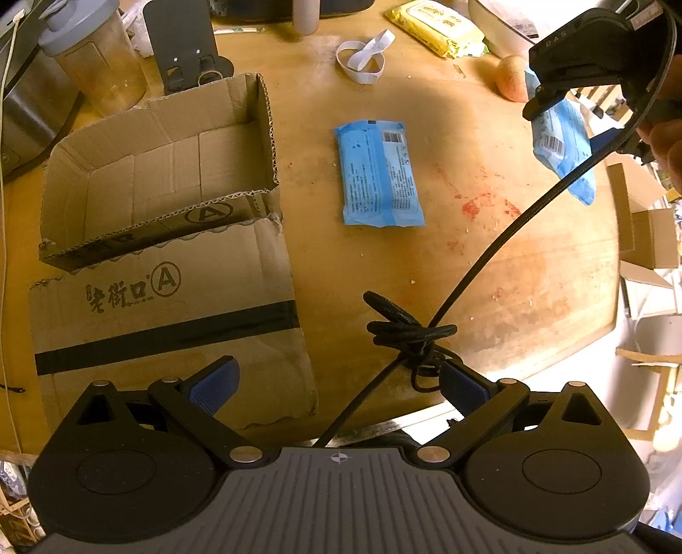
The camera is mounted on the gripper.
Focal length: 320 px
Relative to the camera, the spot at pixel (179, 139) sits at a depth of 0.286 metres.
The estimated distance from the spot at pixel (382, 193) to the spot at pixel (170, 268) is 0.200 metres.
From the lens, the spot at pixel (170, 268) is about 0.189 metres away.
